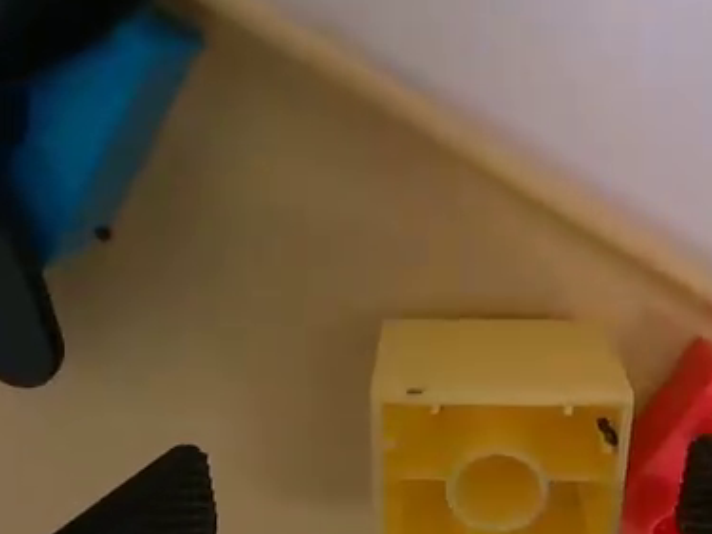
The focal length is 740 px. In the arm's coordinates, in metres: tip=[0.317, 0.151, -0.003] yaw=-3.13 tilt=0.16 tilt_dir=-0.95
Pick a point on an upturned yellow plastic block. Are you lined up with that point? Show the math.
Upturned yellow plastic block: pixel (504, 362)
Going straight down, the gripper lands at: (449, 481)
Error right in the image ≈ 0.006 m
Error up in the image ≈ 0.013 m
Image right, in the arm's axes = (cos(yaw), sin(yaw)) = (cos(-3.13), sin(-3.13)) = (-1.000, -0.012)
Image up, in the arm's axes = (-sin(yaw), cos(yaw)) = (0.012, -1.000)
Move = error right × image right + error up × image up = 0.006 × (-1.000, -0.012) + 0.013 × (0.012, -1.000) = (-0.006, -0.013) m
New position = tip + move = (0.317, 0.151) + (-0.006, -0.013) = (0.311, 0.138) m
Length of the move = √((-0.006)² + (-0.013)²) = 0.014 m
Lined up (within 0.02 m)? 0.014 < 0.02, so yes
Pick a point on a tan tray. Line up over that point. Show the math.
Tan tray: pixel (268, 322)
Going straight down, the gripper lands at: (449, 481)
Error right in the image ≈ -0.030 m
Error up in the image ≈ 0.010 m
Image right, in the arm's axes = (cos(yaw), sin(yaw)) = (cos(-3.13), sin(-3.13)) = (-1.000, -0.012)
Image up, in the arm's axes = (-sin(yaw), cos(yaw)) = (0.012, -1.000)
Move = error right × image right + error up × image up = -0.030 × (-1.000, -0.012) + 0.010 × (0.012, -1.000) = (0.030, -0.010) m
New position = tip + move = (0.317, 0.151) + (0.030, -0.010) = (0.347, 0.141) m
Length of the move = √(0.030² + (-0.010)²) = 0.032 m
Lined up to begin with (within 0.02 m)? 0.032 ≥ 0.02, so no
